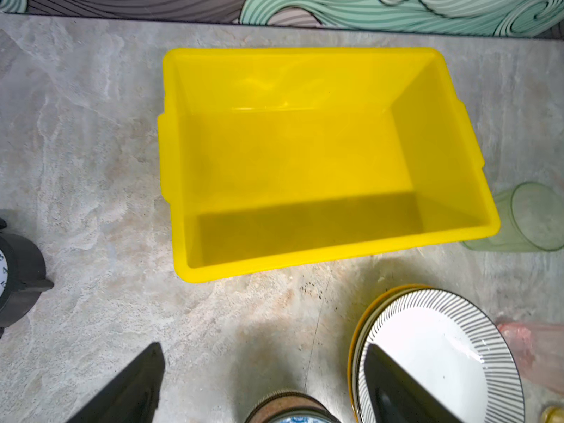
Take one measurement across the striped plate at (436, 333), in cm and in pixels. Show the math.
Real size ≈ 18.4 cm
Edges: (381, 312), (522, 394)
Size in pixels = sqrt((522 - 381)^2 + (394 - 312)^2) = 163 px
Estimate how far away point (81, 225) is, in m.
0.306
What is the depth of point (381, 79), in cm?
34.7
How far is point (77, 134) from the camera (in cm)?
33.2
